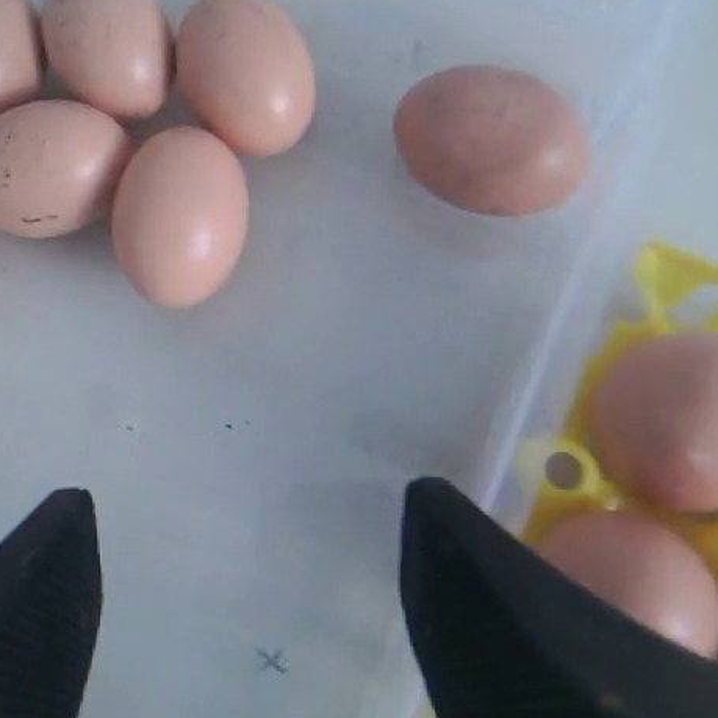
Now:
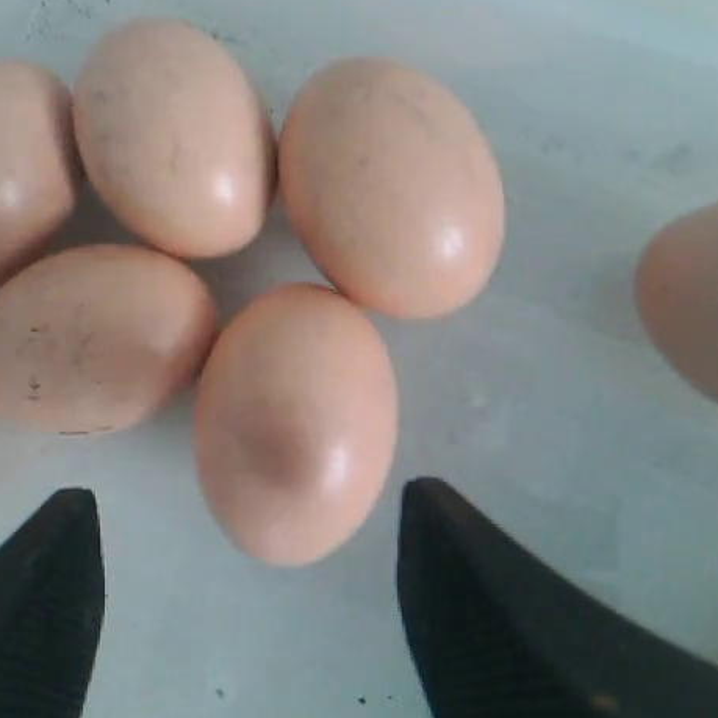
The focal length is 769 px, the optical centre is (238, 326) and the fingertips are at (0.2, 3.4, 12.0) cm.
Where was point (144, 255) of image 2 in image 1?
[86, 107]
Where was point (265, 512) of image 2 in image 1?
[157, 266]
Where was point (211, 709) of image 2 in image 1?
[123, 441]
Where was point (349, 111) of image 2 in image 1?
[216, 7]
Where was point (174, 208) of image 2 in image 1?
[106, 73]
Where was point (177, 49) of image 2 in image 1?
out of view
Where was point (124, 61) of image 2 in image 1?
out of view
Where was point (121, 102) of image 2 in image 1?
[73, 0]
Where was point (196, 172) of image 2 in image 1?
[121, 46]
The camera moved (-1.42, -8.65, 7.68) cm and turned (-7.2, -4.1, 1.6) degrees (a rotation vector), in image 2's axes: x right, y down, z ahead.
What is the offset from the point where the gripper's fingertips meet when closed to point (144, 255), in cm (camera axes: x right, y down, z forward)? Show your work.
Match in image 1: (86, 107)
Lens distortion: small
Without the rotation = (86, 107) rotated by (7.2, 4.1, -1.6) degrees = (129, 5)
Disparity in y = 5 - 255 = -250 px
Pixels from centre = 5 - 326 = -321 px
Depth = (focal length · move down - pixels from centre · move ahead) / disparity = (769 · (-8.65) - (-321) · 7.68) / (-250) = (-6651.85 - (-2465.28)) / (-250) = -4186.57 / (-250) = 16.7 cm
Right of the camera = (x - centre x) · depth / focal length = (144 - 238) · 16.7 / 769 = -2.0 cm
Down from the camera = (y - centre y) · depth / focal length = (255 - 326) · 16.7 / 769 = -1.5 cm
Offset = (right, down, depth) - fingertips = (-2.0, -1.5, 16.7) - (0.2, 3.4, 12.0) = (-2.2, -4.9, 4.7) cm
Between the fingers? no
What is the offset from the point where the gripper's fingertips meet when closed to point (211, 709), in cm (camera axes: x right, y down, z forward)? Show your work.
Match in image 1: (123, 441)
Lens distortion: small
Without the rotation = (123, 441) rotated by (7.2, 4.1, -1.6) degrees = (182, 345)
Disparity in y = 345 - 709 = -364 px
Pixels from centre = 345 - 326 = 19 px
Depth = (focal length · move down - pixels from centre · move ahead) / disparity = (769 · (-8.65) - 19 · 7.68) / (-364) = (-6651.85 - 145.92) / (-364) = -6797.77 / (-364) = 18.7 cm
Right of the camera = (x - centre x) · depth / focal length = (211 - 238) · 18.7 / 769 = -0.7 cm
Down from the camera = (y - centre y) · depth / focal length = (709 - 326) · 18.7 / 769 = 9.3 cm
Offset = (right, down, depth) - fingertips = (-0.7, 9.3, 18.7) - (0.2, 3.4, 12.0) = (-0.9, 5.9, 6.7) cm
Between the fingers? no
